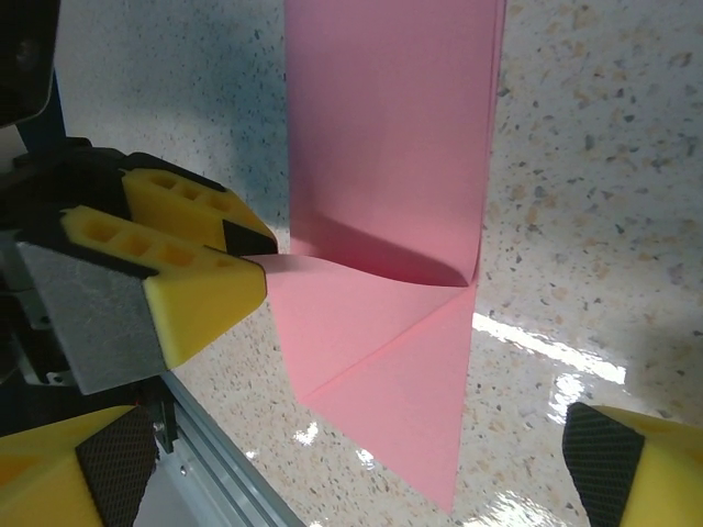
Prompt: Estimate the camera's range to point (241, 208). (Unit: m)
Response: around 0.172m

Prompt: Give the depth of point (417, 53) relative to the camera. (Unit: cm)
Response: around 12.9cm

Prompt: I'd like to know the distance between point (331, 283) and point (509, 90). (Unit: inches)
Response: around 4.0in

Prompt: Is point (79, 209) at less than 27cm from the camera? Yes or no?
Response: yes

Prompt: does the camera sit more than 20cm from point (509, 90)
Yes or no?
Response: no

